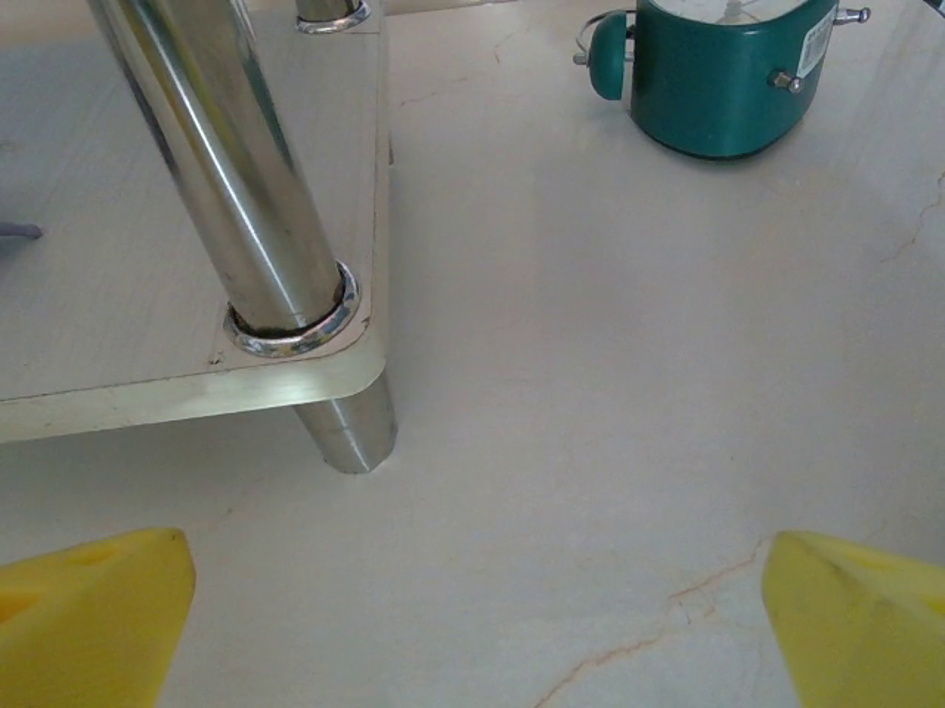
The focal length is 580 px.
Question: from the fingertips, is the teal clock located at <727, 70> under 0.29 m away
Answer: yes

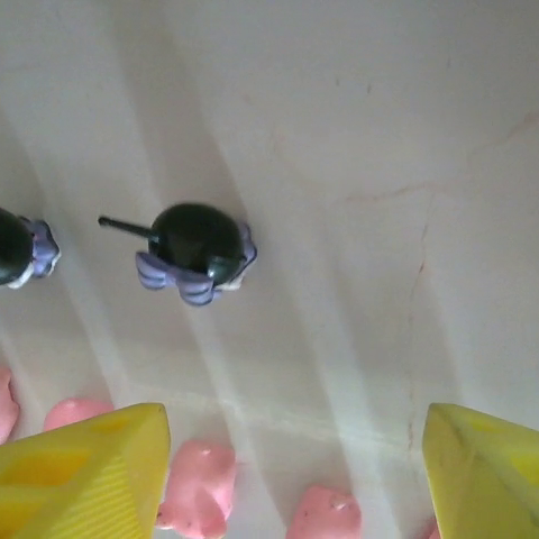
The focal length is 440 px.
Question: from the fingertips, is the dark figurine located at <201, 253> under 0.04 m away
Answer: no

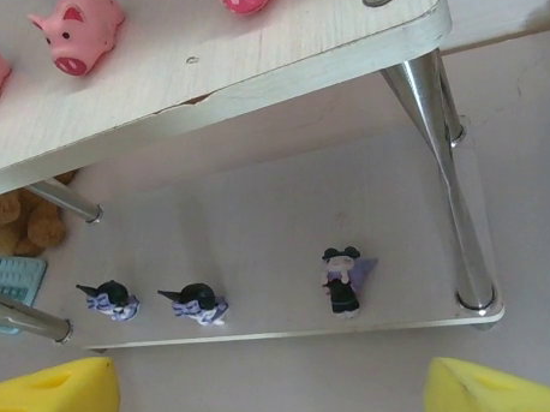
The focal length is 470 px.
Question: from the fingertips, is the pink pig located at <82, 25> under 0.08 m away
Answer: no

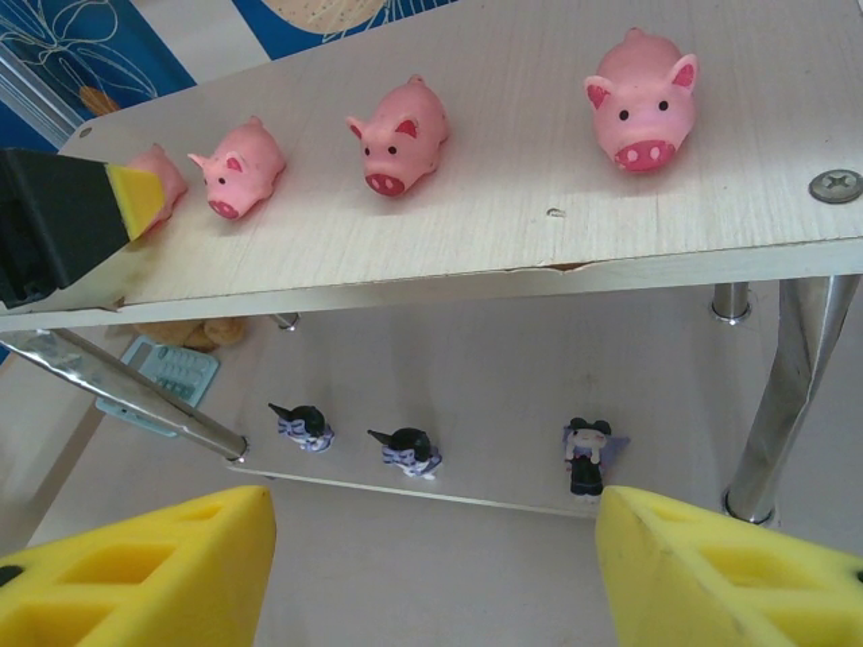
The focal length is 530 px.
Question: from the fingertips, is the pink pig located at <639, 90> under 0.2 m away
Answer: yes

